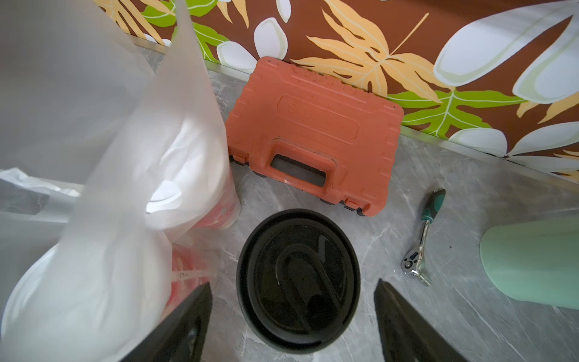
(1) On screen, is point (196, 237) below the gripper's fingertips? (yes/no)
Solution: no
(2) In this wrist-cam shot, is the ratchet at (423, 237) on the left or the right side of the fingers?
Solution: right
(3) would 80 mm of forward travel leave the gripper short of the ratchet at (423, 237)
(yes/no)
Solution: yes
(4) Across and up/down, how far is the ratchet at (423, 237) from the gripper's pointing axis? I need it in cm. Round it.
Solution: 21 to the right; 13 down
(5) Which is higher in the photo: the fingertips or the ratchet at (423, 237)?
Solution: the ratchet at (423, 237)
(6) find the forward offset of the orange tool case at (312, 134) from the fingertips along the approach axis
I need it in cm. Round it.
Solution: 25
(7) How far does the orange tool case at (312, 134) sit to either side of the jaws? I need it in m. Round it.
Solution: 0.04 to the right
